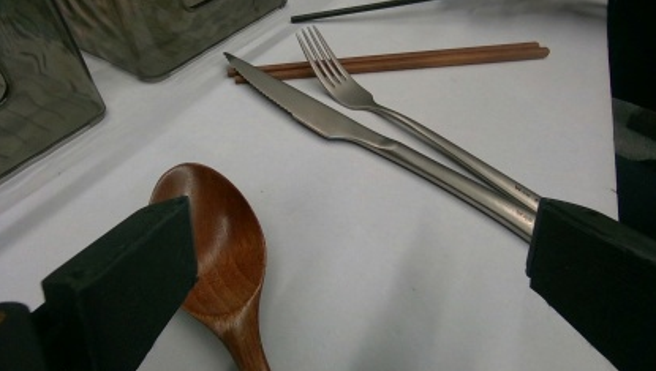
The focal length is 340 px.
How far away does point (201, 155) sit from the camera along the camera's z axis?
0.577ft

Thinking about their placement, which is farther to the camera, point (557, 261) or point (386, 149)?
point (386, 149)

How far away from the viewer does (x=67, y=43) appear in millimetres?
153

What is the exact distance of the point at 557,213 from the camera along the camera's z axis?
73 mm

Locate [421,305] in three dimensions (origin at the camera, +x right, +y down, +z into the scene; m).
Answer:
(0.037, 0.048, 0.137)

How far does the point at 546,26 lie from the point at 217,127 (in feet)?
1.054

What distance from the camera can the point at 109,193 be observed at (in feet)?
0.510

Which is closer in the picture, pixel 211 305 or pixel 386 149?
pixel 211 305

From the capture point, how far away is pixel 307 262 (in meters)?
0.144

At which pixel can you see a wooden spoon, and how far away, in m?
(225, 240), 0.138 m

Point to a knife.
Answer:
(328,122)

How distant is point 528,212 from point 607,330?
0.375 ft

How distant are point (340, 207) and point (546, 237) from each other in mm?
98

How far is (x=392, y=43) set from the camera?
10.61 inches

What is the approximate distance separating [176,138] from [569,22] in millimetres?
374

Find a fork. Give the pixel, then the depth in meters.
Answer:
[343,84], 0.220 meters

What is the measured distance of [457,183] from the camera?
0.174 meters

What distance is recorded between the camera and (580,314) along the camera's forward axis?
69 mm

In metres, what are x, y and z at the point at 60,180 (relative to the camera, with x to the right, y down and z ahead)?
(-0.122, -0.002, 0.157)

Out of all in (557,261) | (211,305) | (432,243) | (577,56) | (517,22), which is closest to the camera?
(557,261)
